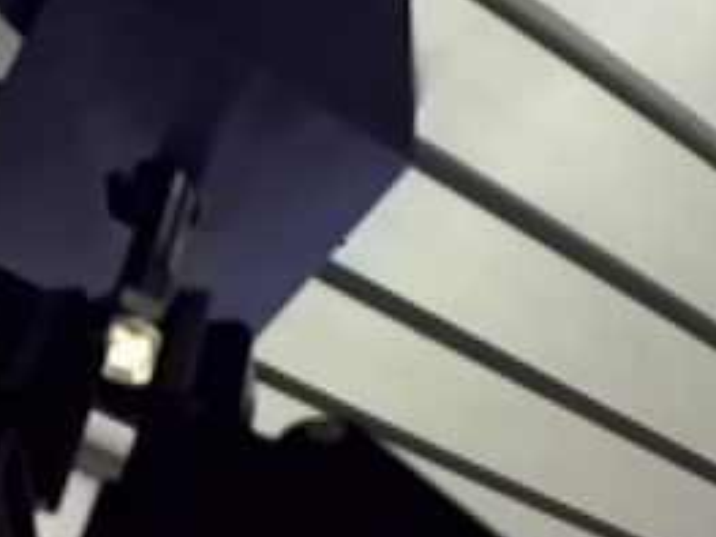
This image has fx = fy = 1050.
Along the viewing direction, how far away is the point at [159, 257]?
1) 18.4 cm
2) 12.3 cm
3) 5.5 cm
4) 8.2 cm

1

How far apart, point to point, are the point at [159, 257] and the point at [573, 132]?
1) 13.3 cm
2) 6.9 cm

1

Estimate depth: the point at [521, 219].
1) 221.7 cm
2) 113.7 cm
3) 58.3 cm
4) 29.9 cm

4

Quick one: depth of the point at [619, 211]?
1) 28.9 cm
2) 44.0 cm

1

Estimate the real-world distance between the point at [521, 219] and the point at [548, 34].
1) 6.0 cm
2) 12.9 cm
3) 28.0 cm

1

